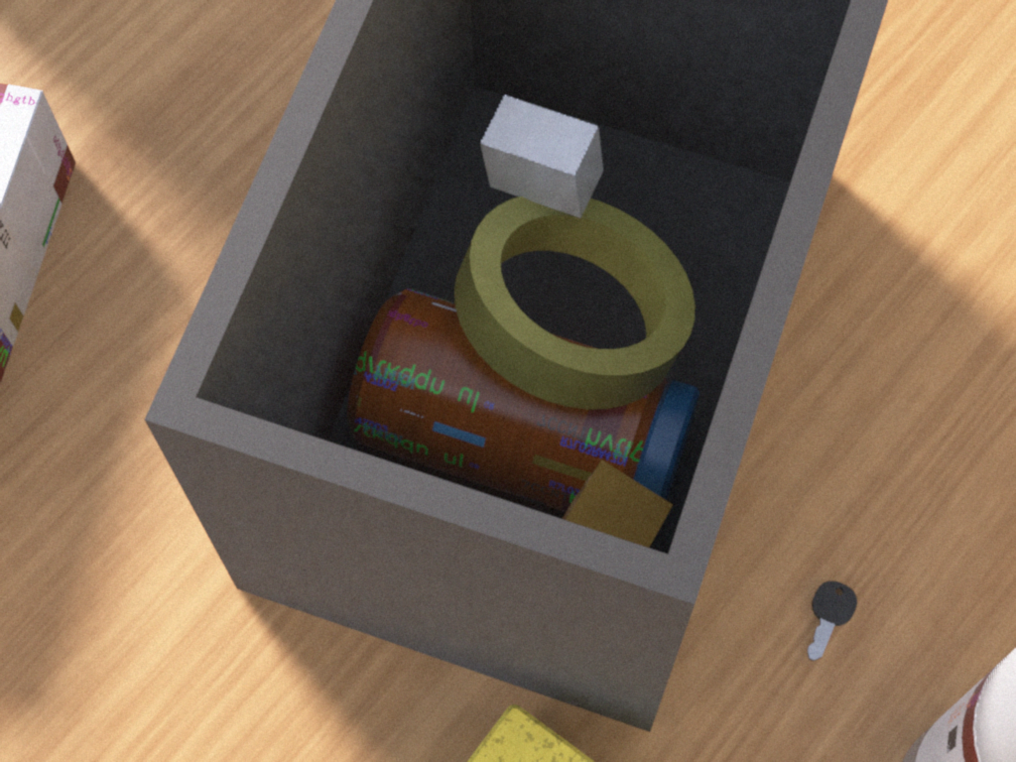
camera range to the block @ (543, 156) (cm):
76
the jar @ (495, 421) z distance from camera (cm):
78
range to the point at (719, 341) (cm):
87
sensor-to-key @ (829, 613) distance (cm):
82
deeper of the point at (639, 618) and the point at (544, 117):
point at (544, 117)
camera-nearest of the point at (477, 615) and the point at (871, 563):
point at (477, 615)
